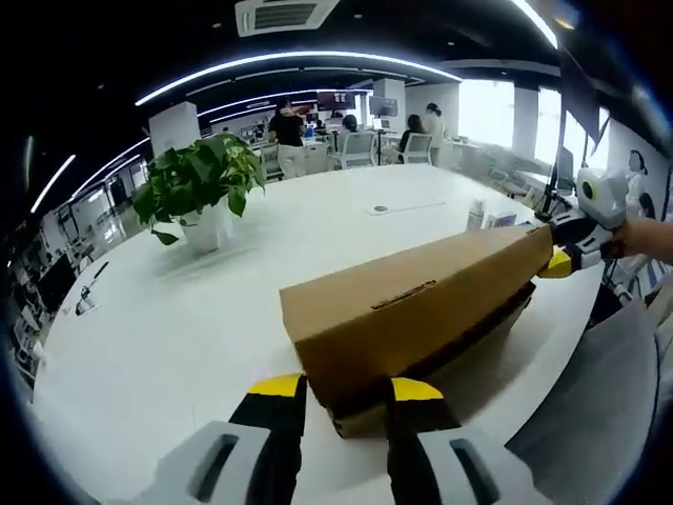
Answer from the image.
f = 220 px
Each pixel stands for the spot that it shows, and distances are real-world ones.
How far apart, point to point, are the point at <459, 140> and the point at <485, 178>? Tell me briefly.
Roughly 1.16 m in a straight line.
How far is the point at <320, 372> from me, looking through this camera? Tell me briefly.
The camera is 0.09 m from the point at <320, 372>.
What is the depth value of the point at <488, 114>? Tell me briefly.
The depth is 2.99 m.
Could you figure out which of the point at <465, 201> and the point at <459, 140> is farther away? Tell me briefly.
The point at <459, 140> is deeper.
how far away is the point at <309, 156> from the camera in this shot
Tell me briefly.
It's about 2.66 m away.
